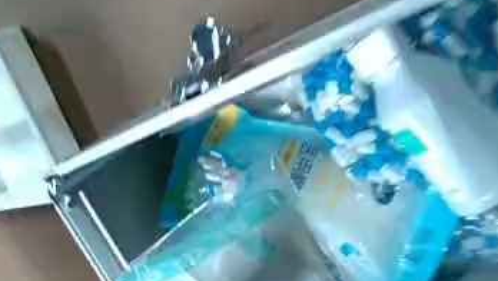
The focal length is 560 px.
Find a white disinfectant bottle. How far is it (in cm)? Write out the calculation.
Location: (460, 141)
Edges: (402, 147), (470, 87)
Span in the image = √((470 − 402)² + (147 − 87)²) = 91 px
True span ≈ 4.1 cm
Depth = focal length × true span / span in the image = 560 × 4.1 / 91 = 25.2 cm
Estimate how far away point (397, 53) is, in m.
0.252
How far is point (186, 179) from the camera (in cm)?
33.9
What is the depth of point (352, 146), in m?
0.285
